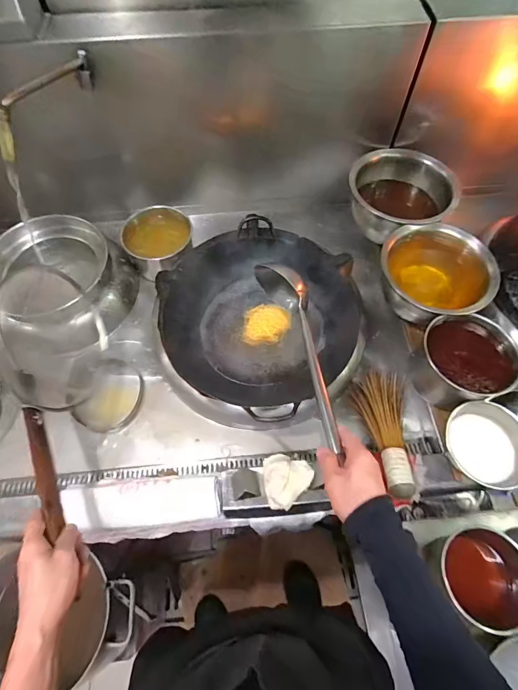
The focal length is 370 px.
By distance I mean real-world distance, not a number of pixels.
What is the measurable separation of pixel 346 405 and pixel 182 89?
100.6 centimetres

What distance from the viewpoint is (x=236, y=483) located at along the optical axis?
0.745 m

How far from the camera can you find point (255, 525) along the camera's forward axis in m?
0.768

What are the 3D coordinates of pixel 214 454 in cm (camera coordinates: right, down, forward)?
(-10.3, 25.6, 84.9)

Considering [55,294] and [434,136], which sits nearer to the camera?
[55,294]

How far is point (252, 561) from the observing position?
1.327 meters

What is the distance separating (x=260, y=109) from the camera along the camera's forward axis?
1132mm

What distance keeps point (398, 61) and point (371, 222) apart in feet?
1.754

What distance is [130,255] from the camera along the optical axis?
3.316ft

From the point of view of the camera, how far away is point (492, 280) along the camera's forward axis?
83.0 centimetres

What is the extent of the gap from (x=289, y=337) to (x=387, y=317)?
277 millimetres

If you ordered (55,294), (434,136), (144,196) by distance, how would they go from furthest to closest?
1. (144,196)
2. (434,136)
3. (55,294)

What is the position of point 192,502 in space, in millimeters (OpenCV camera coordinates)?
(-130, 307, 711)

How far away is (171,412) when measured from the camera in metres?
0.896

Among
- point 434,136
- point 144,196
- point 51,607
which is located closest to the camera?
point 51,607

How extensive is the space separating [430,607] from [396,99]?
4.323 feet

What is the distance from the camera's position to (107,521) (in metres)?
0.693

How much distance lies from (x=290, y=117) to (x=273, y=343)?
755 millimetres

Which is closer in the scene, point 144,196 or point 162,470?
point 162,470

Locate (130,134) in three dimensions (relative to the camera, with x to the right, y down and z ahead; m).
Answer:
(-0.391, -0.641, 1.111)

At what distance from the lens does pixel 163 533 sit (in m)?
0.744

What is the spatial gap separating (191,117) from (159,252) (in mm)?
450

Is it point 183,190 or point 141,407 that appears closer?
point 141,407
